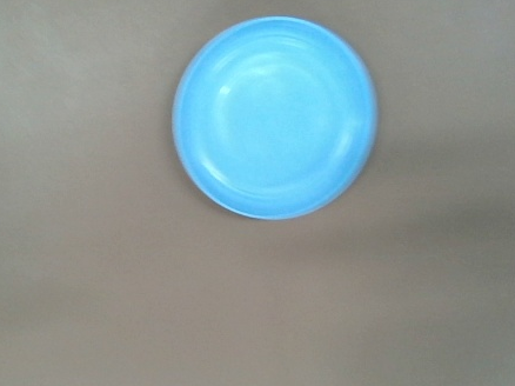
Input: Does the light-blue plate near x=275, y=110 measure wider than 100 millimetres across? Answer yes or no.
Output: yes
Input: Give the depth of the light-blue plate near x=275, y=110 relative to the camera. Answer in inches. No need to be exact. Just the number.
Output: 19
